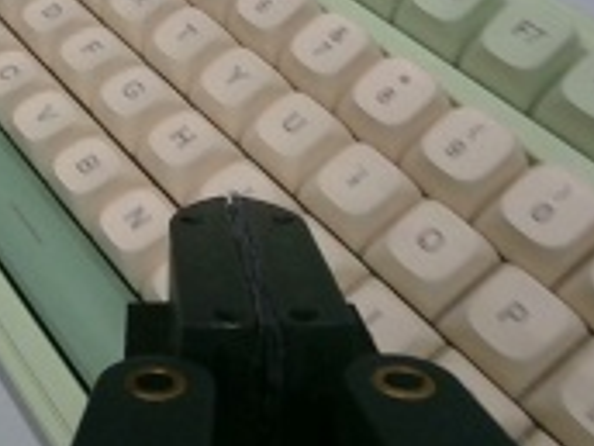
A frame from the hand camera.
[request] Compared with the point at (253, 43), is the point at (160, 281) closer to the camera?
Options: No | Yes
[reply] Yes
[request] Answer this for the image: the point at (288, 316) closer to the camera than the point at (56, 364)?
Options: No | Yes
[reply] Yes
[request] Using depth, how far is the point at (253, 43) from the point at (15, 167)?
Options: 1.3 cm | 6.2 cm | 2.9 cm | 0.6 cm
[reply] 6.2 cm
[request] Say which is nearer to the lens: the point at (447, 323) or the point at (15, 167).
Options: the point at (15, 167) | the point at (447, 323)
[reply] the point at (447, 323)
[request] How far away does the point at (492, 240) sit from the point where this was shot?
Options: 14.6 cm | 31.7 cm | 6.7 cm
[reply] 14.6 cm
